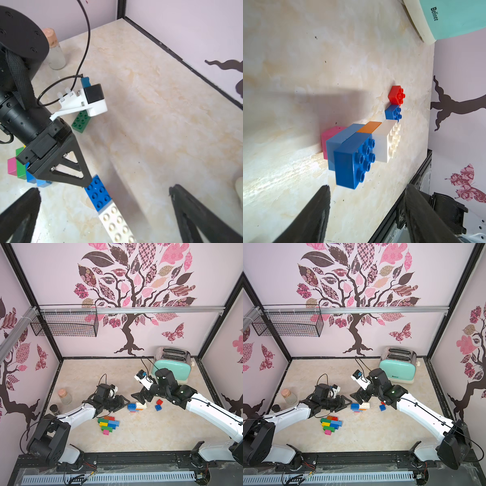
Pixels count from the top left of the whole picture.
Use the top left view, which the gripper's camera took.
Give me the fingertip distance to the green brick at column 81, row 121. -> Distance is 0.295 m.
